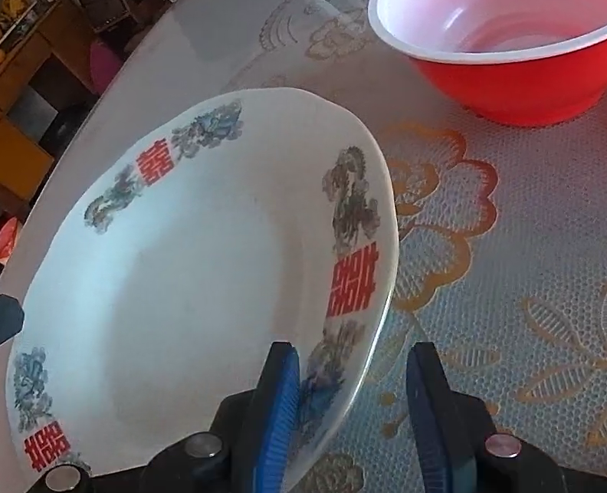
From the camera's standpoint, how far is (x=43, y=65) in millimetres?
2335

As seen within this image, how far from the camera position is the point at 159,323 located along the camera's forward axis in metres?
0.201

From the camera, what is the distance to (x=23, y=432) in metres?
0.165

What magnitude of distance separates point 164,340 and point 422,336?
0.110 m

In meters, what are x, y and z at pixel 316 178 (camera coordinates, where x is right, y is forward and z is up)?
(0.005, 0.169, 0.025)

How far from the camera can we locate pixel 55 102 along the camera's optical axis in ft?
8.600

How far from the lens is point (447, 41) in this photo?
0.612ft

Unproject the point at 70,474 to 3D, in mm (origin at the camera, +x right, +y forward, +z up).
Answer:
(-42, 68, -40)

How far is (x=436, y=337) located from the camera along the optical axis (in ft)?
0.469

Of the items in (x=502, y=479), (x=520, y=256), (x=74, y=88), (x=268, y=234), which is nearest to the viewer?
(x=502, y=479)

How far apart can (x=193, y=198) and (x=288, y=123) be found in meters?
0.062

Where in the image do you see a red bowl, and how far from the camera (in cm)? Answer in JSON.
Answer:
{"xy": [515, 24], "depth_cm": 18.9}

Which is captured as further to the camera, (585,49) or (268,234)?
(268,234)

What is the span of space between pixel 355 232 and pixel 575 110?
0.098 m

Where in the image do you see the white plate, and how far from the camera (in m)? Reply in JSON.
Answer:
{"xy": [178, 293], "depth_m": 0.203}

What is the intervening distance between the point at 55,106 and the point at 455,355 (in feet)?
10.415

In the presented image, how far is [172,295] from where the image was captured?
20.4 centimetres

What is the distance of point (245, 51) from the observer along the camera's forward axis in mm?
317

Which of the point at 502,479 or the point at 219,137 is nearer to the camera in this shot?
the point at 502,479
